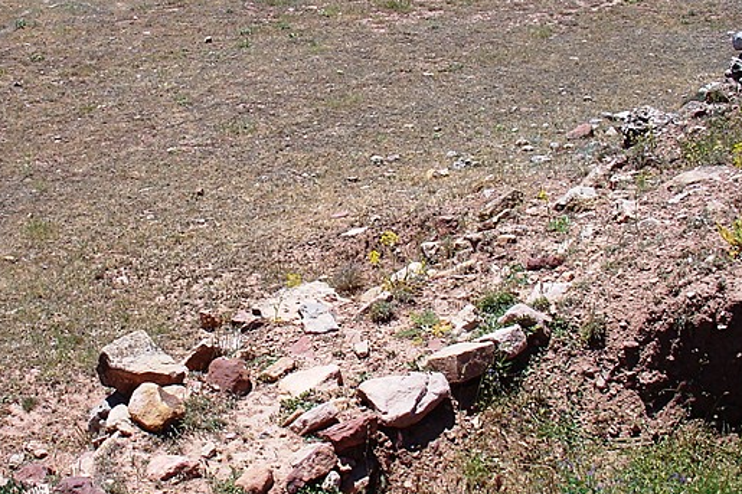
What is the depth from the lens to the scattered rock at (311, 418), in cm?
539.5
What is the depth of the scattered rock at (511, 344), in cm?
548.0
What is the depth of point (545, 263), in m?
6.570
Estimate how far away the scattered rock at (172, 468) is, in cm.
525.4
